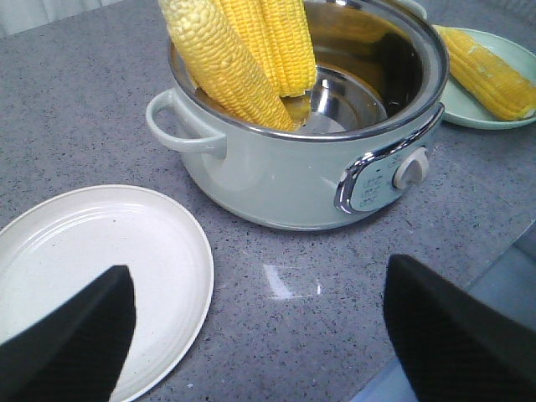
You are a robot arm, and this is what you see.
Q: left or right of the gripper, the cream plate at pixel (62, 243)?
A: left
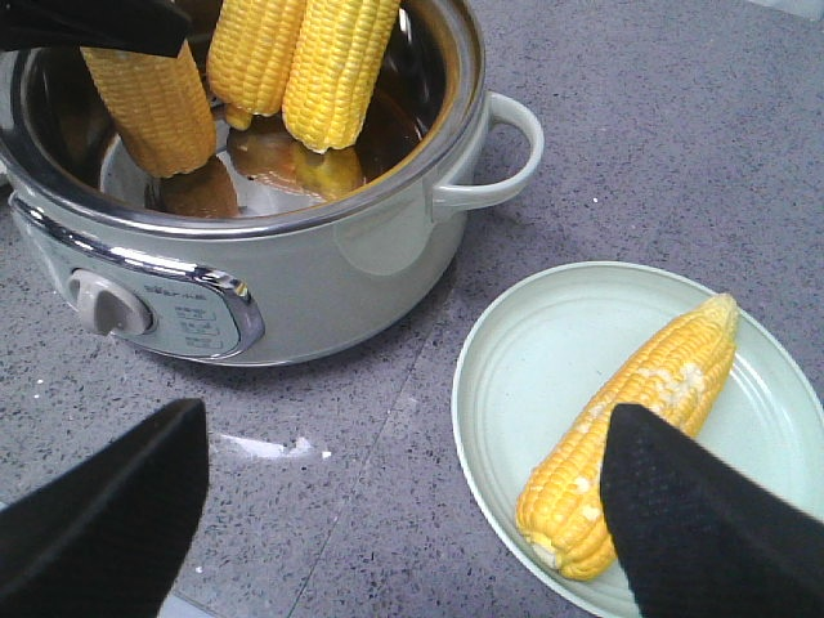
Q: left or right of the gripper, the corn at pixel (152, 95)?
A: left
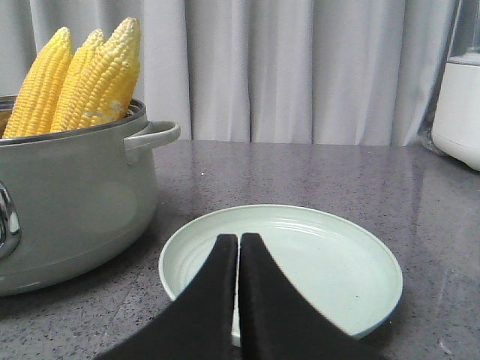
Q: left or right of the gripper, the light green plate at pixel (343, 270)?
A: right
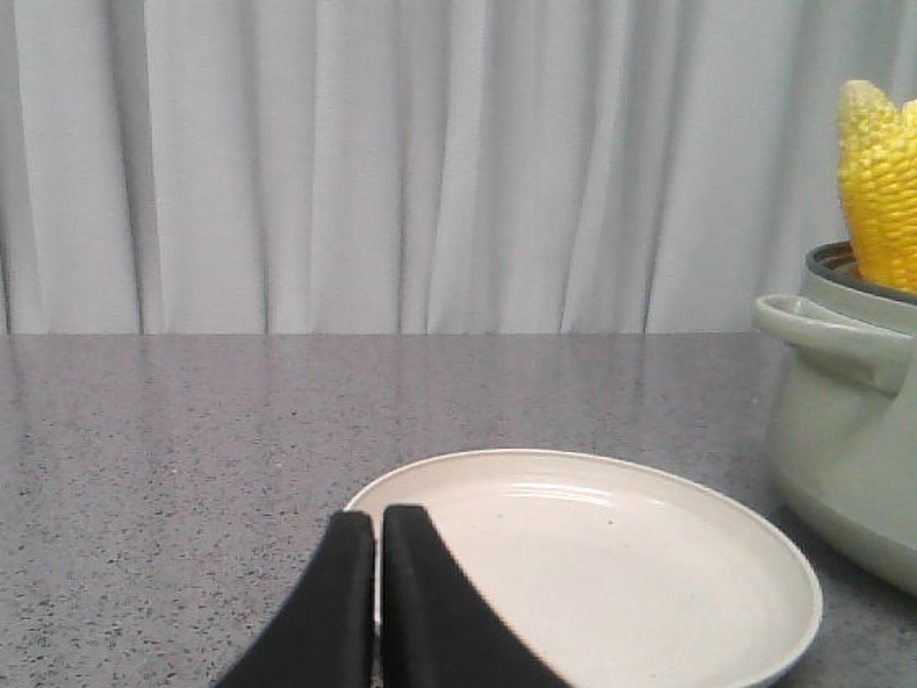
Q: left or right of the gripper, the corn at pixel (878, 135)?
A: right
